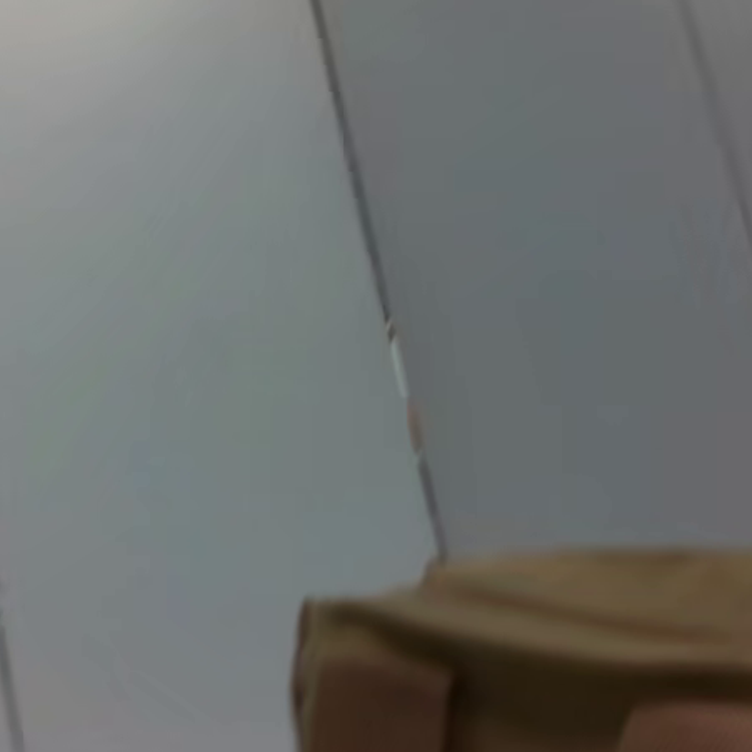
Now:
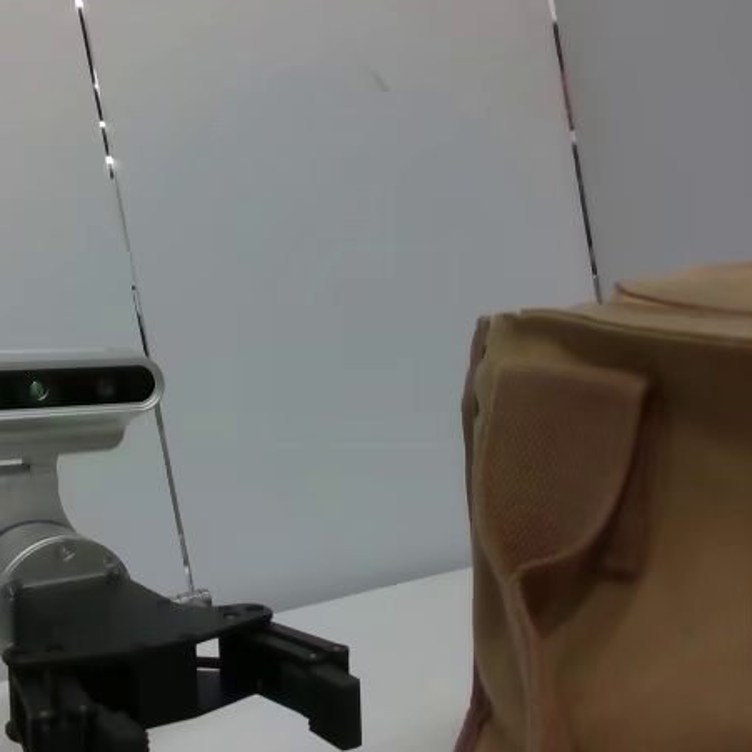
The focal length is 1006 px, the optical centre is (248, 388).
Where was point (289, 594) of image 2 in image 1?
out of view
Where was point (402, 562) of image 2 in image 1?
out of view
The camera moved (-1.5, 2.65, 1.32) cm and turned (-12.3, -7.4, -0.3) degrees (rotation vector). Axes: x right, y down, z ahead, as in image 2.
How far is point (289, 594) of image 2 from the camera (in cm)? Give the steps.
Same point in image 1: out of view, so can't triangulate
Estimated depth ≈ 95.8 cm
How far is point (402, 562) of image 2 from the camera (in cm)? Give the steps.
Same point in image 1: out of view, so can't triangulate
Estimated depth ≈ 98.4 cm
